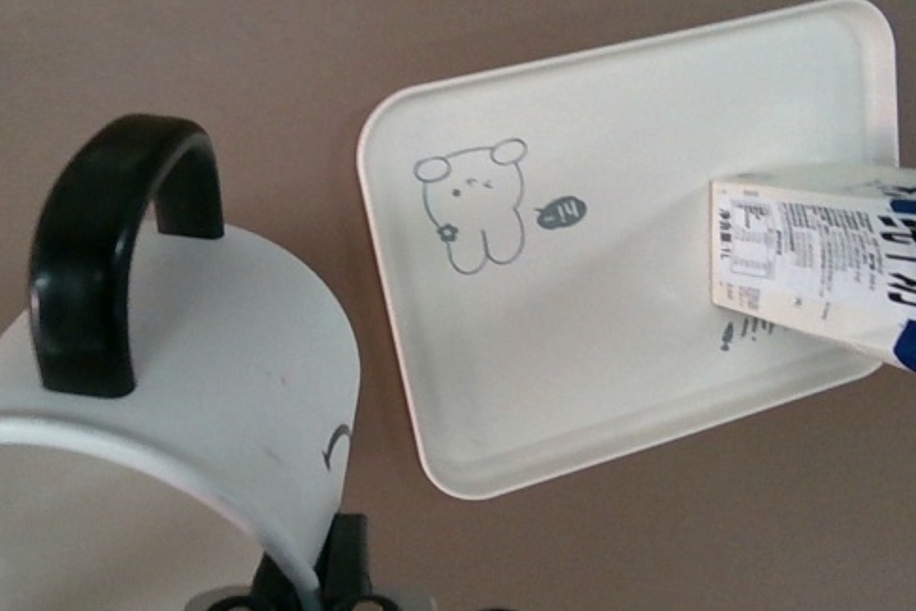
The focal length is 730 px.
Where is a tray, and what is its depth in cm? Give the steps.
Position in the image: (536, 195)
Edges: (613, 48), (694, 430)
Apparent size = sqrt((694 - 613)^2 + (430 - 48)^2) = 390 px
True size: about 22.1 cm
Distance from the camera = focal length * true size / apparent size = 730 * 22.1 / 390 = 41.4 cm
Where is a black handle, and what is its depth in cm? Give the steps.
Position in the image: (146, 157)
Edges: (41, 376), (190, 120)
Apparent size = sqrt((190 - 41)^2 + (376 - 120)^2) = 296 px
True size: about 4.9 cm
Distance from the camera = focal length * true size / apparent size = 730 * 4.9 / 296 = 12.1 cm
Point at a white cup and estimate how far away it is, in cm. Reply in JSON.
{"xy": [36, 508], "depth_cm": 17.1}
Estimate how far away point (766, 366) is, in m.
0.43
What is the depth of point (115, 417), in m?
0.11
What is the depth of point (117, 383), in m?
0.11
